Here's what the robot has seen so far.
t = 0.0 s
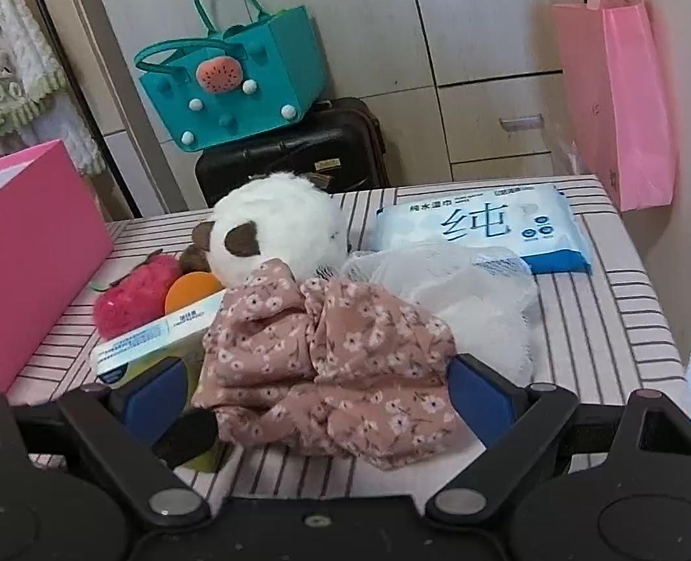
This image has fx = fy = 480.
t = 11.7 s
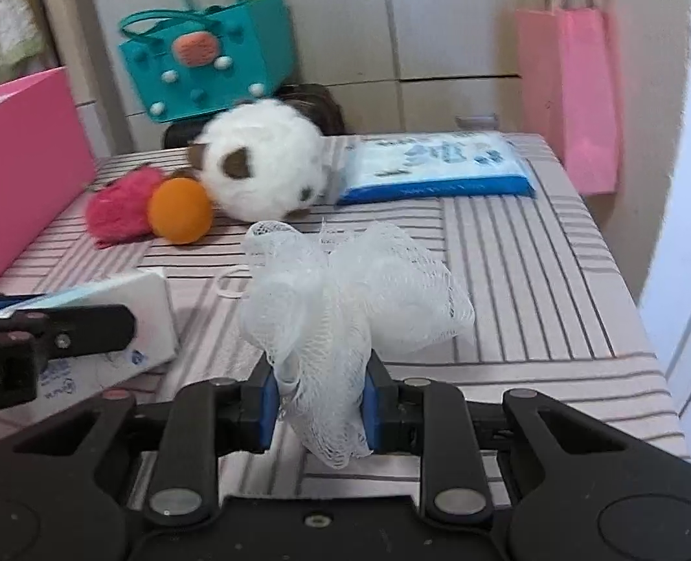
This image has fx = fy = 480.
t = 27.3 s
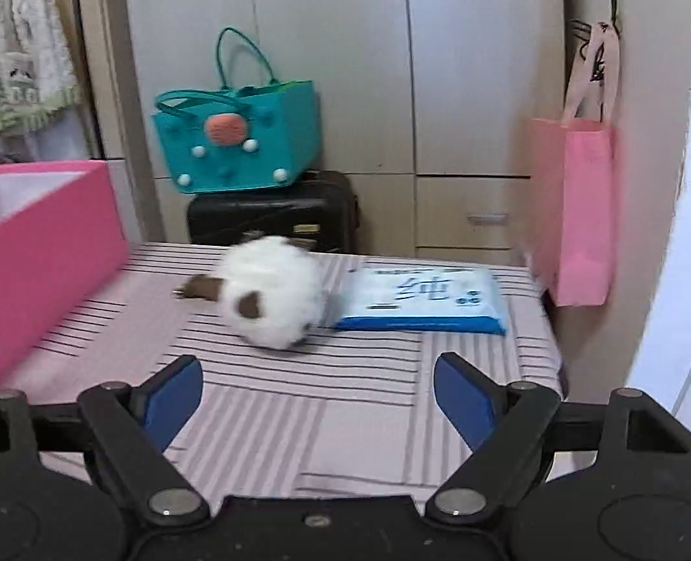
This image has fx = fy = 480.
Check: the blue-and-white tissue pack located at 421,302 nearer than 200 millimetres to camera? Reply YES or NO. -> NO
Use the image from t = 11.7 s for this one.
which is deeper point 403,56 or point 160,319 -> Point 403,56
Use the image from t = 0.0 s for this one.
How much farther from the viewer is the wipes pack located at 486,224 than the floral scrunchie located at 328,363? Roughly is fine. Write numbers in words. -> One hundred eight millimetres
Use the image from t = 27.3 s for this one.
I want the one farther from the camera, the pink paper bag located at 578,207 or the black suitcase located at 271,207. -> The black suitcase
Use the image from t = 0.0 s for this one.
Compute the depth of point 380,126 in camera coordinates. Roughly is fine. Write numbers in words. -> One thousand forty-nine millimetres
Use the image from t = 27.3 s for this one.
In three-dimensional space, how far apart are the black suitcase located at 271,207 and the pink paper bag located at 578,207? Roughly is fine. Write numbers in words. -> Six hundred four millimetres
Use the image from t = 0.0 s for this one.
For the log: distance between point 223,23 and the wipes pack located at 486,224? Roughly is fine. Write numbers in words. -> Nine hundred nineteen millimetres
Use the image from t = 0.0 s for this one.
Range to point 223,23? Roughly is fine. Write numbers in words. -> Nine hundred thirty-two millimetres
